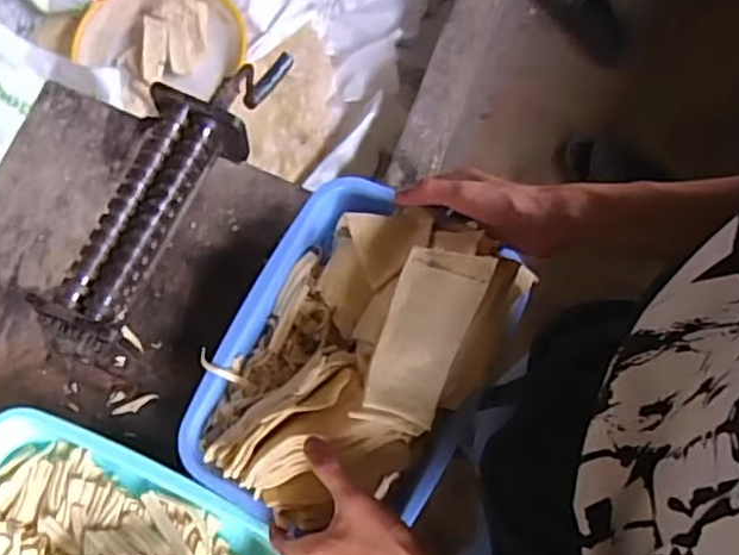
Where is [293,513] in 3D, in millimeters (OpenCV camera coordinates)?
(-64, 198, 569)

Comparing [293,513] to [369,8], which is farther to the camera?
[369,8]

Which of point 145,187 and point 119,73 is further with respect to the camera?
point 119,73

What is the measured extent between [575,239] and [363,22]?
1.381 metres

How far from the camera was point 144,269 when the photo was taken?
1.577 ft

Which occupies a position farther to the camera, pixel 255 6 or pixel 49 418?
pixel 255 6

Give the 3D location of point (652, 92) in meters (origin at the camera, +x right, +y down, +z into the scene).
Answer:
(0.788, -0.504, 2.091)

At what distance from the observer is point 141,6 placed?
1.686 m

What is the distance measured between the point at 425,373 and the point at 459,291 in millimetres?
72

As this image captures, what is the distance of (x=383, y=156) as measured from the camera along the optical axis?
5.215 feet

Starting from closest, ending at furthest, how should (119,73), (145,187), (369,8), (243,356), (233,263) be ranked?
(145,187) < (243,356) < (233,263) < (119,73) < (369,8)

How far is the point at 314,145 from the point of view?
1.664 metres

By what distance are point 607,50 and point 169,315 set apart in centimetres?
164.5

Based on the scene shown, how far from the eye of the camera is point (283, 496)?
57.3 centimetres

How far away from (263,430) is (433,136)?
1017 millimetres

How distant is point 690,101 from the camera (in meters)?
2.128

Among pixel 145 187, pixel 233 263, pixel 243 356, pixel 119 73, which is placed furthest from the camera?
pixel 119 73

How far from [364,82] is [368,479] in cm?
125.0

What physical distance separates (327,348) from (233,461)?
128 millimetres

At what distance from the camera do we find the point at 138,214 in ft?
1.542

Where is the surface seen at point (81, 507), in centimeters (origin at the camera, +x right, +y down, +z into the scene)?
(-26.3, 21.0, 61.7)

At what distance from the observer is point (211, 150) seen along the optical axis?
499 millimetres

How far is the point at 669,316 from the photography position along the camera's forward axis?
405 millimetres
